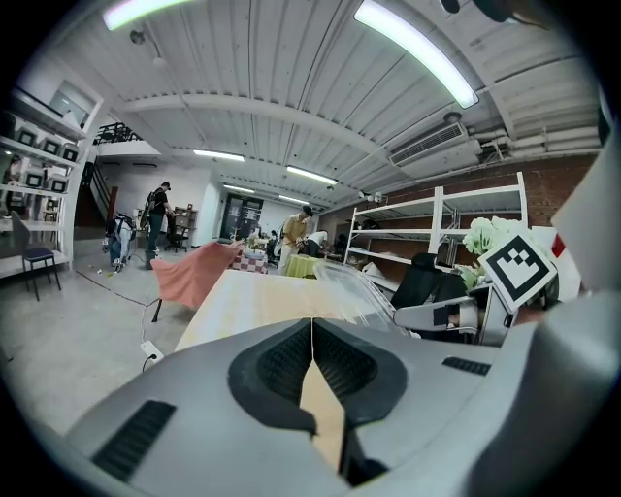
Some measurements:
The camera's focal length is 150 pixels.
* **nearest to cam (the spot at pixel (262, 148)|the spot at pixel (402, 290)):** the spot at pixel (402, 290)
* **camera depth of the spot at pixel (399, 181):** 3.03 m
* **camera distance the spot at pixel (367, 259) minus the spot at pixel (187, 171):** -0.60 m
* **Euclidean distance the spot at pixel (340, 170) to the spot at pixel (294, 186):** 2.08 m
